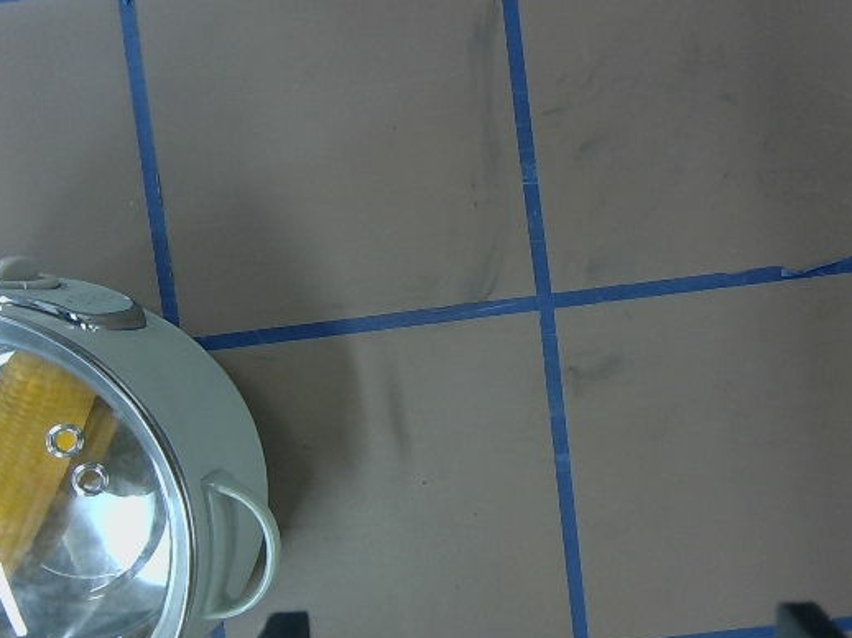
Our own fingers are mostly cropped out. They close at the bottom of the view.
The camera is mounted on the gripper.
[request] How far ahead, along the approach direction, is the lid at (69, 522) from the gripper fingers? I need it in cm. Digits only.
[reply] 27.8
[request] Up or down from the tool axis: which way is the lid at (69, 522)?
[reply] down
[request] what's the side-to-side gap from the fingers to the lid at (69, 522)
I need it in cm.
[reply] left 25.3
